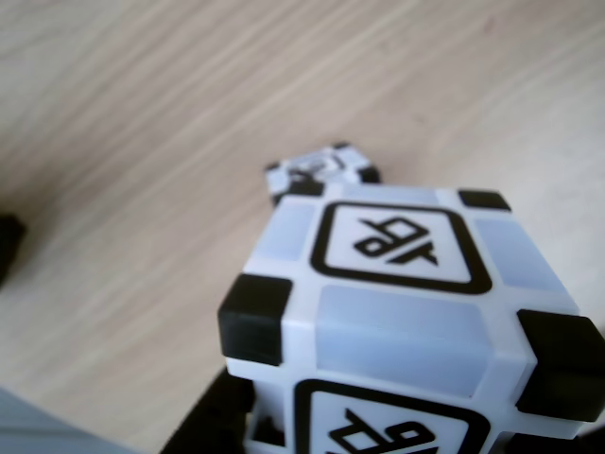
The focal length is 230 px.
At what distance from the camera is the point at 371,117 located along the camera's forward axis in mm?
150

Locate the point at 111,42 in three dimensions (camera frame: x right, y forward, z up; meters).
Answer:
(-0.107, 0.132, 0.107)

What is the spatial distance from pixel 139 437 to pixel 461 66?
387 mm

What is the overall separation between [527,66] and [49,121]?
302 mm

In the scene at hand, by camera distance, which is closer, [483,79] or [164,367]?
[483,79]

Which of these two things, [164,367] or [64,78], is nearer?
[64,78]

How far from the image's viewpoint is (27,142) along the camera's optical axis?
153 millimetres

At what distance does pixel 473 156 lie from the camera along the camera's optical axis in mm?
159

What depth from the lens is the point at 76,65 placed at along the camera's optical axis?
137 millimetres

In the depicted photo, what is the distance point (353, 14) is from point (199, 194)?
145 millimetres

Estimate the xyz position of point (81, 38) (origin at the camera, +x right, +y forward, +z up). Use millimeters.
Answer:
(-124, 131, 110)

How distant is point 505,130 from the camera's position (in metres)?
0.15

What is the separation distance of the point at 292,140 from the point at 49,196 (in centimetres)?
18.2

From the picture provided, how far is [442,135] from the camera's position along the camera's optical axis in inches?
6.06

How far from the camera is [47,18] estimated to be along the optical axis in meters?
0.13

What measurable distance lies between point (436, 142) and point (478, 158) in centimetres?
3.4

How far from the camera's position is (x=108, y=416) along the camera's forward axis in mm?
213

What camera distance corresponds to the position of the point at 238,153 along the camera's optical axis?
158mm

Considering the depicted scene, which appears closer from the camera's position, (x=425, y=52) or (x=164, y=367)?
(x=425, y=52)

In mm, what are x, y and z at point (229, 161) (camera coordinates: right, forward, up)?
(-46, 160, 45)

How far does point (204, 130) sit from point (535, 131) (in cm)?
21.9
